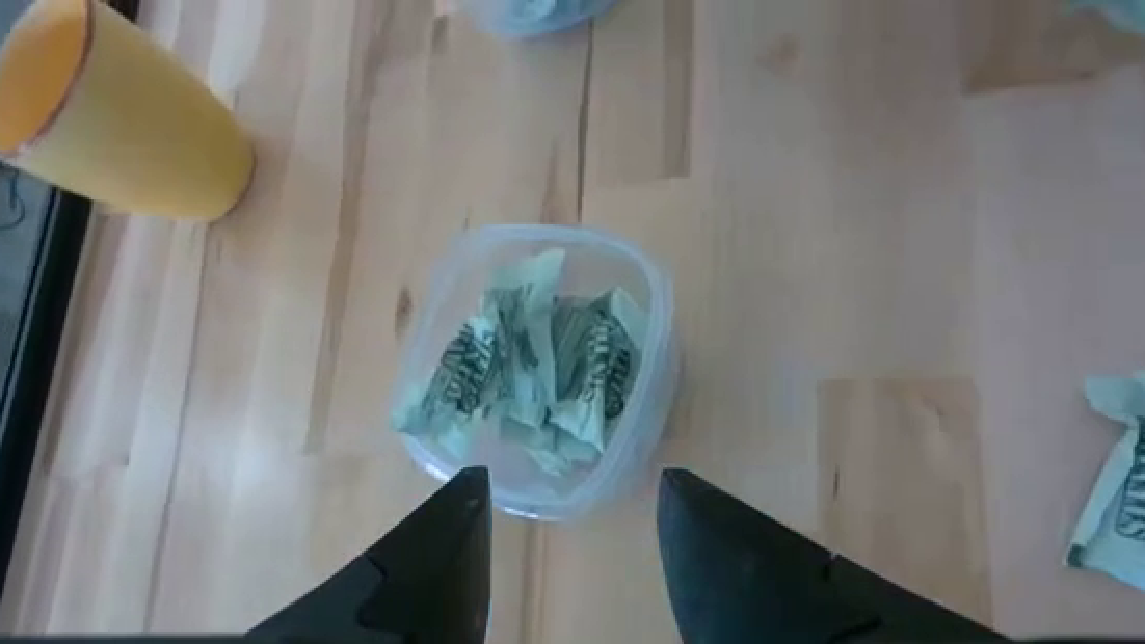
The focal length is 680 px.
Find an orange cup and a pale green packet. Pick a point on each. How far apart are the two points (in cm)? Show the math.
Orange cup: at (100, 117), depth ~ 29.5 cm
Pale green packet: at (1121, 547), depth ~ 17.0 cm
Offset in the image plane ~ 37.3 cm
Depth offset = 29.5 - 17.0 = 12.5 cm
Total distance = sqrt(offset in the image plane**2 + depth offset**2) = sqrt(37.3**2 + 12.5**2) = 39.3 cm
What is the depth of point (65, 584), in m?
0.374
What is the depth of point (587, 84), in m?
0.285
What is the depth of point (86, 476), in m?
0.387
